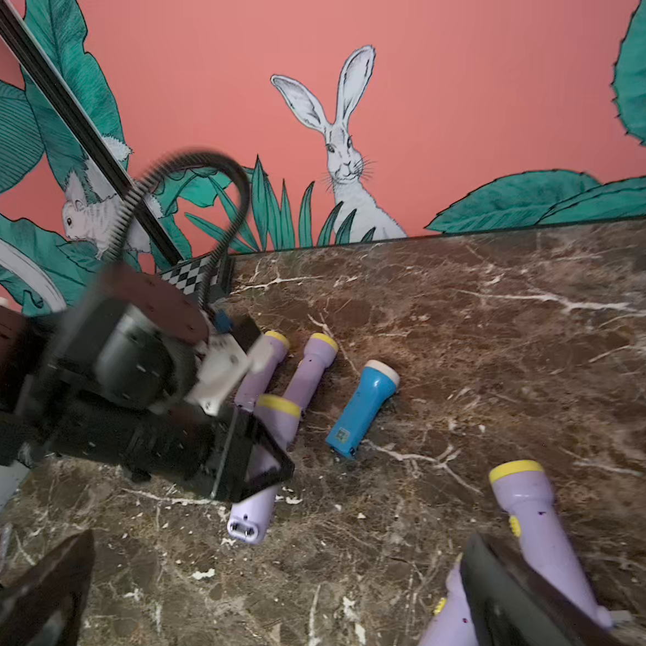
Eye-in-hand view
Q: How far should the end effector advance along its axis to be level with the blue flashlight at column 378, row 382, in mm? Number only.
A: 329
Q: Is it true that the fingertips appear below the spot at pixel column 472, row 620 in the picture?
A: no
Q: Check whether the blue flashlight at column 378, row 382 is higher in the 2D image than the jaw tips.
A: yes
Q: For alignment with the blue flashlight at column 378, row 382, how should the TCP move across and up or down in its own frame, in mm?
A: right: 124, down: 162
